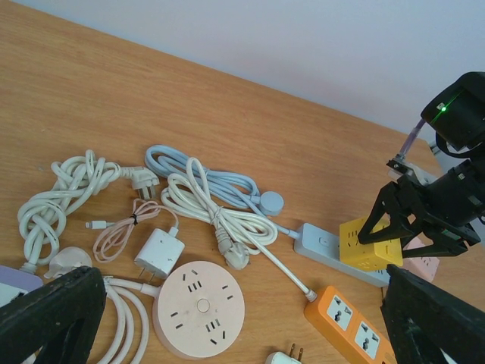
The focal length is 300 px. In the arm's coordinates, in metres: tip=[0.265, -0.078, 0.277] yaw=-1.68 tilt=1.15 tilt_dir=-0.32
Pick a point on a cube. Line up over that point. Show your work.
Cube: at (371, 247)
Going straight down, the gripper lands at: (123, 361)
Error right in the picture ≈ 0.265 m
Error up in the picture ≈ 0.135 m
Picture right, in the arm's axes = (cos(yaw), sin(yaw)) = (cos(-1.68), sin(-1.68)) = (-0.109, -0.994)
Picture up, in the arm's axes = (-sin(yaw), cos(yaw)) = (0.994, -0.109)
Move = error right × picture right + error up × picture up = 0.265 × (-0.109, -0.994) + 0.135 × (0.994, -0.109) = (0.105, -0.278) m
New position = tip + move = (0.265, -0.078) + (0.105, -0.278) = (0.370, -0.356) m
Distance to move = √(0.105² + (-0.278)²) = 0.297 m
Already lined up (within 0.02 m)? 0.297 ≥ 0.02, so no
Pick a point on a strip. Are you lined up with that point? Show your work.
Strip: at (322, 244)
Going straight down, the gripper lands at: (123, 361)
Error right in the picture ≈ 0.247 m
Error up in the picture ≈ 0.165 m
Picture right, in the arm's axes = (cos(yaw), sin(yaw)) = (cos(-1.68), sin(-1.68)) = (-0.109, -0.994)
Picture up, in the arm's axes = (-sin(yaw), cos(yaw)) = (0.994, -0.109)
Move = error right × picture right + error up × picture up = 0.247 × (-0.109, -0.994) + 0.165 × (0.994, -0.109) = (0.137, -0.264) m
New position = tip + move = (0.265, -0.078) + (0.137, -0.264) = (0.402, -0.342) m
Distance to move = √(0.137² + (-0.264)²) = 0.297 m
Lined up (within 0.02 m)? 0.297 ≥ 0.02, so no
